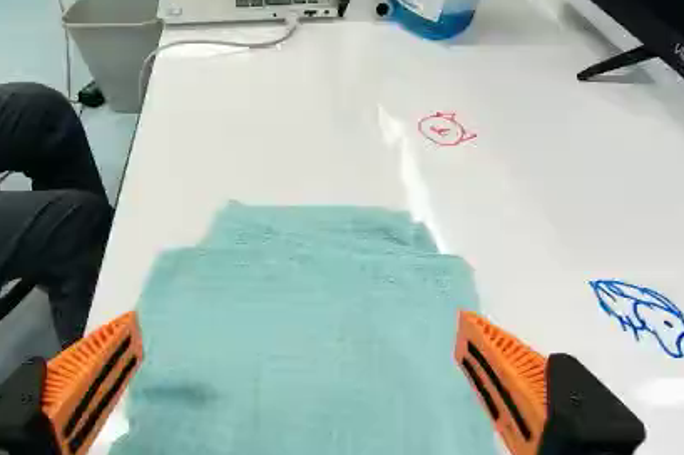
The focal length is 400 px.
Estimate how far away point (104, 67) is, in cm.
146.7
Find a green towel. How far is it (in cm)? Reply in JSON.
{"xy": [295, 450], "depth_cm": 18.7}
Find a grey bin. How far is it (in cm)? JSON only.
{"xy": [111, 51], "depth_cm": 141.2}
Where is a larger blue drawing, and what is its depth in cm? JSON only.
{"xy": [643, 315], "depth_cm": 24.6}
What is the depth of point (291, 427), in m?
0.19
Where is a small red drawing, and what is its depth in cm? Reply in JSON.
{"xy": [447, 129], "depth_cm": 36.2}
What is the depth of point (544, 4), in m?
0.53
